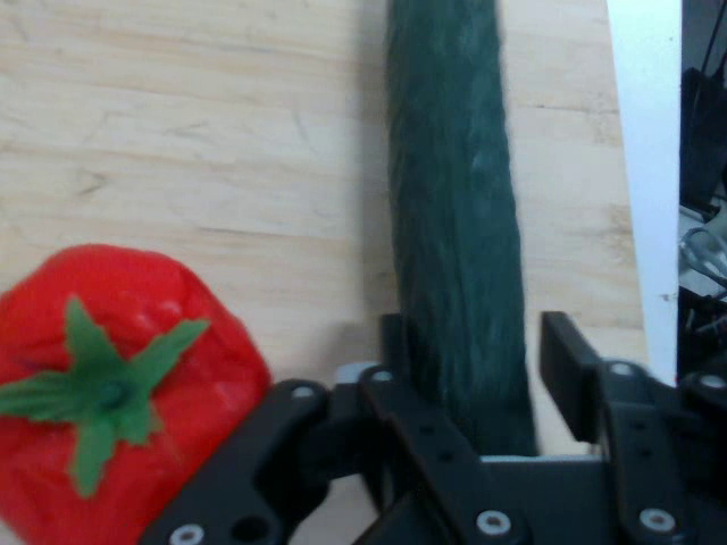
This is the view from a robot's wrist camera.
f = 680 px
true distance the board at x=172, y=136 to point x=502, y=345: 13.2 cm.
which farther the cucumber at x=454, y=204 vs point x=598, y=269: Point x=598, y=269.
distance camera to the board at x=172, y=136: 23.0 cm.
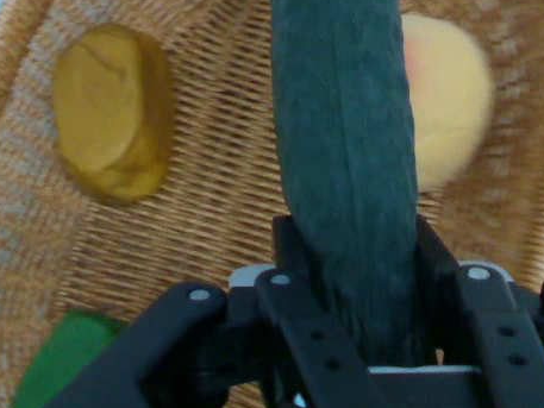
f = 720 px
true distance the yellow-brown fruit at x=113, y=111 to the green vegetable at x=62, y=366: 11.5 cm.
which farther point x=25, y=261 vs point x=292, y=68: Point x=25, y=261.
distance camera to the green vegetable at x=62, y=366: 28.4 cm.
